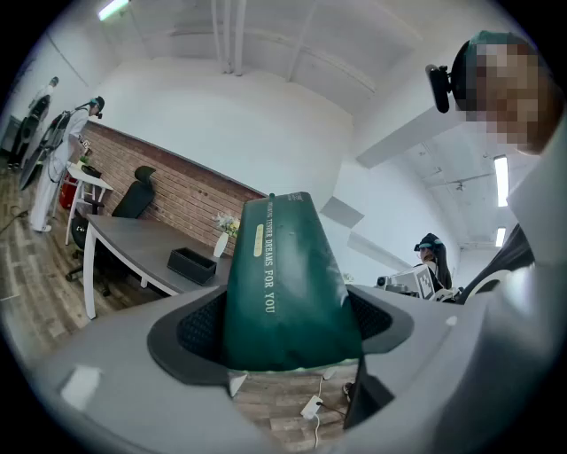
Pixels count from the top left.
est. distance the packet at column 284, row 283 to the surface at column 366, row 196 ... 1334 millimetres
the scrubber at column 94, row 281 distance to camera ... can't see any scrubber
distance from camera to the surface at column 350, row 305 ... 76 millimetres
